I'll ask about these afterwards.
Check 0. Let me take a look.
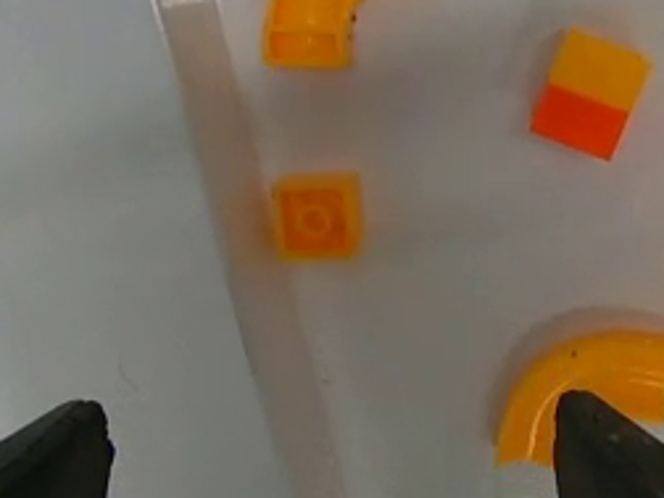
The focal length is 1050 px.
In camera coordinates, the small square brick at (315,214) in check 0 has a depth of 206 millimetres.
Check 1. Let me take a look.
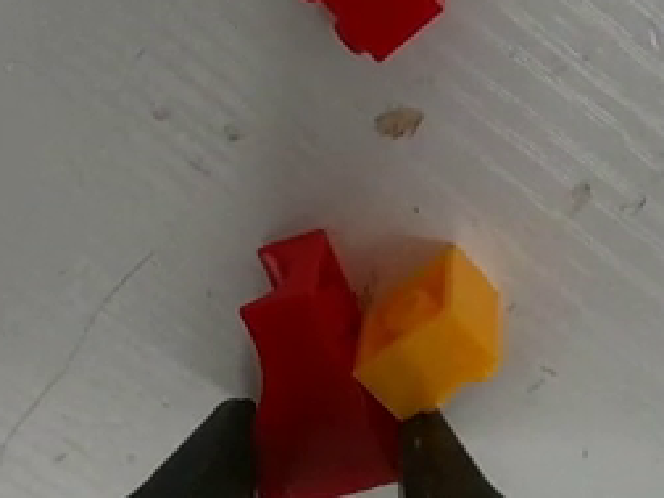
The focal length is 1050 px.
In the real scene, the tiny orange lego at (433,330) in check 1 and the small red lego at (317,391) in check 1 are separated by 18 millimetres, point to point.
